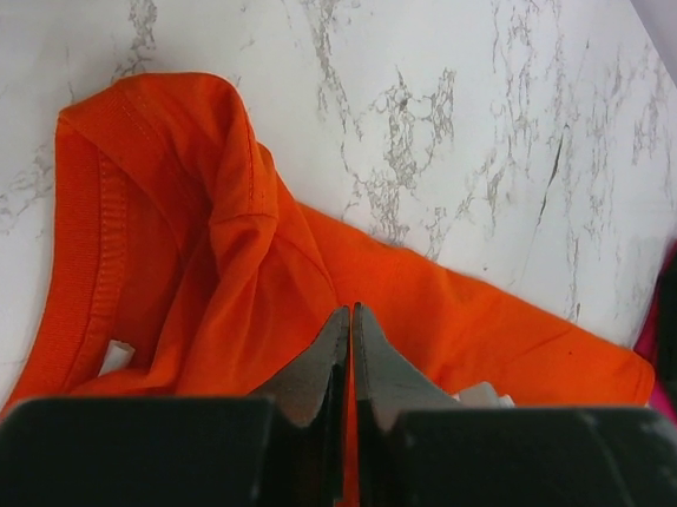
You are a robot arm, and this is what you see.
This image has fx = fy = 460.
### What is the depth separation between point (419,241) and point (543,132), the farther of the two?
By about 7.7 centimetres.

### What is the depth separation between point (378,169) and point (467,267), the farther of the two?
By about 6.0 centimetres.

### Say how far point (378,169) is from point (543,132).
19.0 centimetres

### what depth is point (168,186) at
About 20.3 centimetres from the camera.

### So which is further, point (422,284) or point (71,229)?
I think point (422,284).

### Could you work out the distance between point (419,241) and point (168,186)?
roughly 17.1 centimetres

